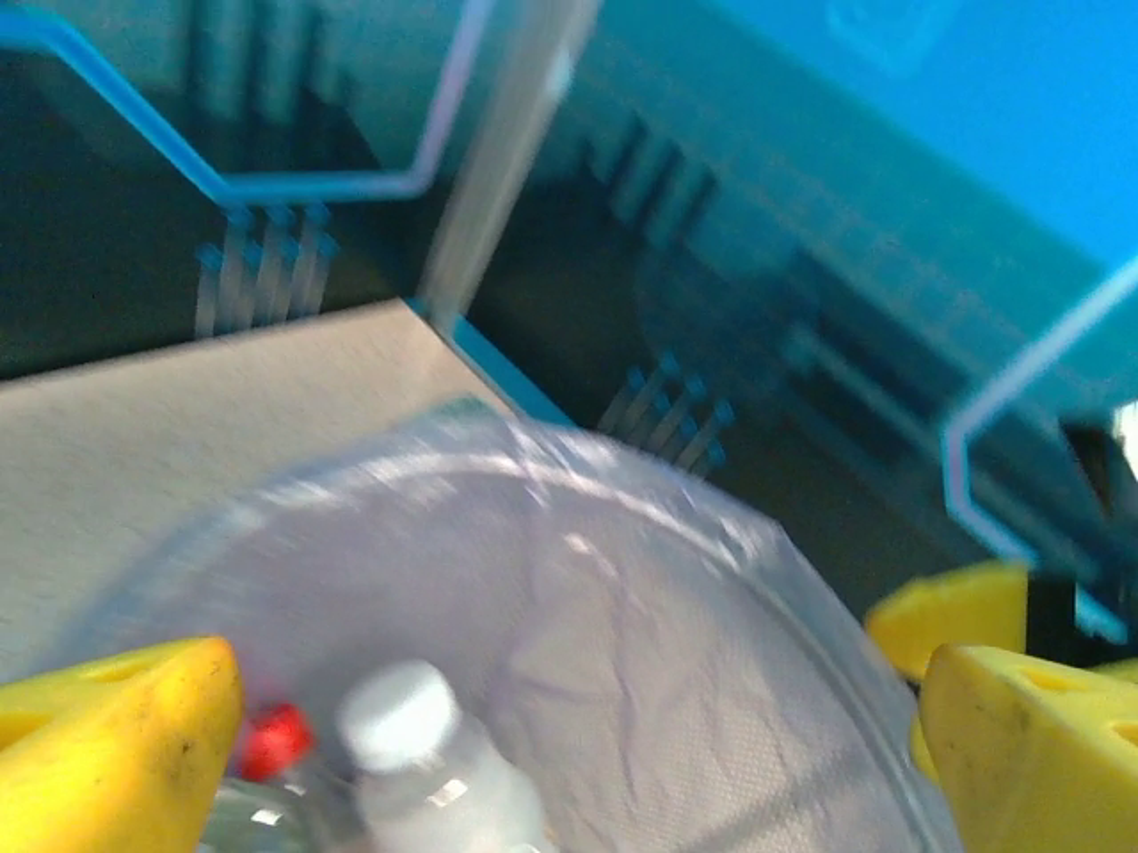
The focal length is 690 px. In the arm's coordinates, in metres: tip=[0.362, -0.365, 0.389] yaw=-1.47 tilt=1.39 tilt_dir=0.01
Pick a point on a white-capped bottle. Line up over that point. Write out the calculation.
White-capped bottle: at (406, 718)
Spot straight below the gripper: below the picture
Offset right in the picture ~ 0.008 m
Offset up in the picture ~ 0.074 m
Picture right, in the arm's axes = (cos(yaw), sin(yaw)) = (cos(-1.47), sin(-1.47)) = (0.101, -0.995)
Picture up, in the arm's axes = (-sin(yaw), cos(yaw)) = (0.995, 0.101)
Move = offset right * picture right + offset up * picture up = 0.008 * (0.101, -0.995) + 0.074 * (0.995, 0.101) = (0.074, 0.000) m
New position = tip + move = (0.362, -0.365) + (0.074, 0.000) = (0.436, -0.365) m
Length of the move = sqrt(0.074**2 + 0.000**2) = 0.074 m
Lined up to begin with (within 0.02 m)? 0.074 >= 0.02, so no
